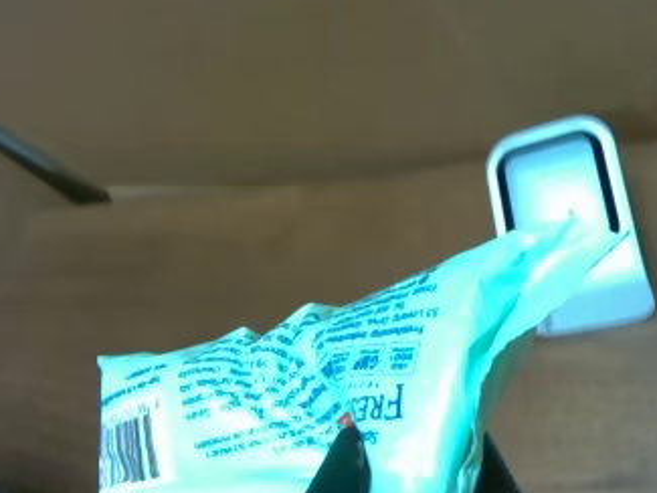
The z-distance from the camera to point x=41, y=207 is 40 inches.
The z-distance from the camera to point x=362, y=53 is 20 inches.
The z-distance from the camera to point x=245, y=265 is 27 inches.
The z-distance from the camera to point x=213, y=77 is 24 inches.
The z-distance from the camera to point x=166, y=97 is 26 inches.
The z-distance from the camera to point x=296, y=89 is 23 inches.
